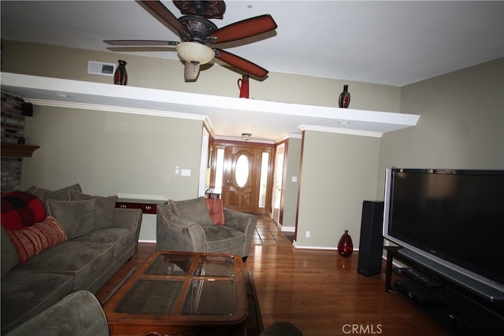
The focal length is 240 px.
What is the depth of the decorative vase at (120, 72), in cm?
322.9
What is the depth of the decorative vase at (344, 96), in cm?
355.9
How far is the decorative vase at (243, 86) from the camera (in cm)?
335.8
